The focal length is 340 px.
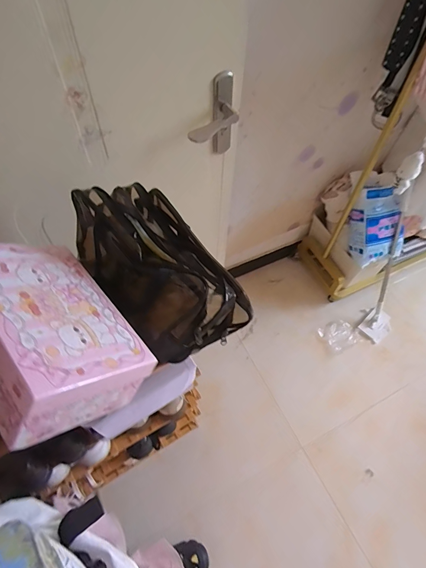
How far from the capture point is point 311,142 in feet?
3.852

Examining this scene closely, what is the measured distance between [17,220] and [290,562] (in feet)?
4.218

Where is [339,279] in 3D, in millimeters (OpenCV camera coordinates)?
(547, -20, 1481)

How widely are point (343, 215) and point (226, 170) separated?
0.644 meters

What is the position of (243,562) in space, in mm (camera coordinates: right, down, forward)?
(100, 909, 1115)

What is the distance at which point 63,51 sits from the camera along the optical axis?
52.3 cm

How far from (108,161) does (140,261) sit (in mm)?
263

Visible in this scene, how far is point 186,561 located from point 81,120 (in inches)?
47.86

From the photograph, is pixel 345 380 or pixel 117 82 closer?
pixel 117 82

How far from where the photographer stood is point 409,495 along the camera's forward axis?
1.200m

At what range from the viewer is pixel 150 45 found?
0.600 meters

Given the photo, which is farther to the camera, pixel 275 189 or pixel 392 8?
pixel 275 189

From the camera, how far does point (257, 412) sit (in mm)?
1314

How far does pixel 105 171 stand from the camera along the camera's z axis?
27.75 inches

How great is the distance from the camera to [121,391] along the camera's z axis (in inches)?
18.76

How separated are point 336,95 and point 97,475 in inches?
54.03

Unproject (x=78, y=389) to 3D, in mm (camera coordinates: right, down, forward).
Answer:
(-155, 122, 393)

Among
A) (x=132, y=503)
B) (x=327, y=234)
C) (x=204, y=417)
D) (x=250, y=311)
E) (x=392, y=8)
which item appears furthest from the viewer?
(x=327, y=234)

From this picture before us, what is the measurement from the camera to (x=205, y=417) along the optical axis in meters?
1.323

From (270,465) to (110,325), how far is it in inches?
40.28

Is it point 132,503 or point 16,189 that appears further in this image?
point 132,503

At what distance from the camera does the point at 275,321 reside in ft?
5.018

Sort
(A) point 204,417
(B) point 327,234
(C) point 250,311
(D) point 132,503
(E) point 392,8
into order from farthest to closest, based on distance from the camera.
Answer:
(B) point 327,234
(A) point 204,417
(D) point 132,503
(E) point 392,8
(C) point 250,311
